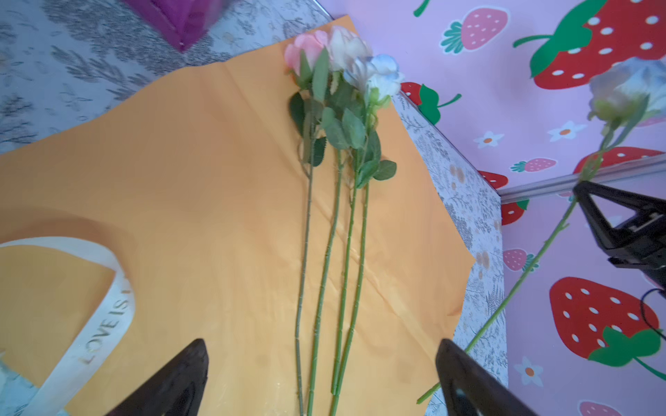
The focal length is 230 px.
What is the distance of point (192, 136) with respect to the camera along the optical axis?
0.790 ft

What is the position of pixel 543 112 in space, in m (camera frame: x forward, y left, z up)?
(0.494, -0.466, 0.209)

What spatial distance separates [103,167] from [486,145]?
29.42 inches

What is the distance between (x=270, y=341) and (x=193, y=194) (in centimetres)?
16.8

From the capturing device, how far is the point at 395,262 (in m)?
0.396

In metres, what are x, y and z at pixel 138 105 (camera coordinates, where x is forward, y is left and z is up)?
(0.218, 0.174, 0.098)

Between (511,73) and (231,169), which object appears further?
(511,73)

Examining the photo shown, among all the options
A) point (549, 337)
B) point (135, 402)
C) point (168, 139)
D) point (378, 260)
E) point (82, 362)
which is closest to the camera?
point (135, 402)

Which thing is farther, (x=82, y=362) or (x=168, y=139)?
(x=168, y=139)

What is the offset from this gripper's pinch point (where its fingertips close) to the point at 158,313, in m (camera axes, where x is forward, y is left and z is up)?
(0.110, 0.145, -0.028)

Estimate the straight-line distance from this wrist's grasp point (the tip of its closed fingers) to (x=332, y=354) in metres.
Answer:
0.236

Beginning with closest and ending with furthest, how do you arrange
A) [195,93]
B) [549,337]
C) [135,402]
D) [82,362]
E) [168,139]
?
[135,402], [82,362], [168,139], [195,93], [549,337]

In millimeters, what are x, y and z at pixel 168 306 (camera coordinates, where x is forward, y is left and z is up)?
(209, 141, -76)

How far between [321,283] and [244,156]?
175 mm

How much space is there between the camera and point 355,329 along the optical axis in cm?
32.7

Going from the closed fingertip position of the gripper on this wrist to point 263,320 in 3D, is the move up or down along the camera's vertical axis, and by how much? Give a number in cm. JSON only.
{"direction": "down", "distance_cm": 5.6}

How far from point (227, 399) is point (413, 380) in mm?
296

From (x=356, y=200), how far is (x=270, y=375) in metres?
0.241

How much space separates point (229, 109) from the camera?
268 mm

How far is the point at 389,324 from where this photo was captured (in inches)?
14.44

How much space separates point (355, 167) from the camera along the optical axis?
1.153ft

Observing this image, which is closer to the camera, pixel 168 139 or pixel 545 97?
pixel 168 139

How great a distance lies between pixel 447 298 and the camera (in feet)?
1.540

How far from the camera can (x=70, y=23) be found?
0.199 meters

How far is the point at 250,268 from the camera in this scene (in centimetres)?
25.6

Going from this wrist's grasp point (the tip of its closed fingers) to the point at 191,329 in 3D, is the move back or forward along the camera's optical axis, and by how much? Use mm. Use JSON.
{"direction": "forward", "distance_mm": 123}

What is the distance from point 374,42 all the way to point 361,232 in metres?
0.337
